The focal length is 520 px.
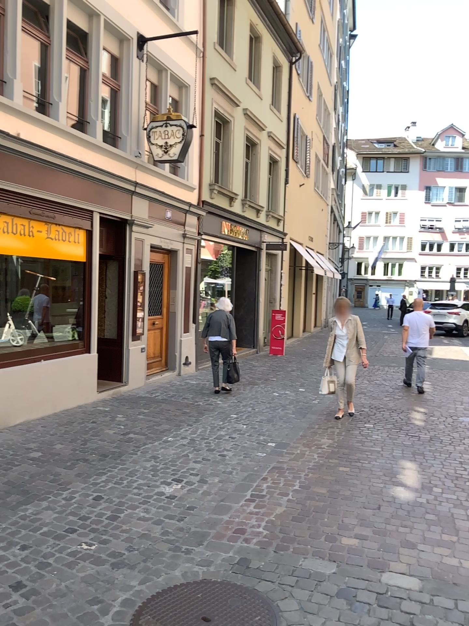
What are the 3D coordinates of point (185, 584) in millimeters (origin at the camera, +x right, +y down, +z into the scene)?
(-273, 1495, 2855)

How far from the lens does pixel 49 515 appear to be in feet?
11.8

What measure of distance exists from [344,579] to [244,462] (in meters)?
2.06

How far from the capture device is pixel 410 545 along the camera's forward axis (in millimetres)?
3332

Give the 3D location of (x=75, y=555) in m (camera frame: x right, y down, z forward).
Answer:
(-0.95, 1.45, 3.10)

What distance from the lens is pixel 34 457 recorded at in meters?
4.72

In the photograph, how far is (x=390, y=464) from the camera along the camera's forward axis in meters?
4.91

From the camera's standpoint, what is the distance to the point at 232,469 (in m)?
4.70

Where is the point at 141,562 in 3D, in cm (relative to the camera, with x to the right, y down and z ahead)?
(-55, 147, 306)

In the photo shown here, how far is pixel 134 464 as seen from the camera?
15.4 feet

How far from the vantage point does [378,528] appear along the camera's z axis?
356cm

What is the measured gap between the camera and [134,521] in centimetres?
359

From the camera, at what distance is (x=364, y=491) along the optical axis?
423 cm

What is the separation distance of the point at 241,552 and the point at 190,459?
1775 millimetres
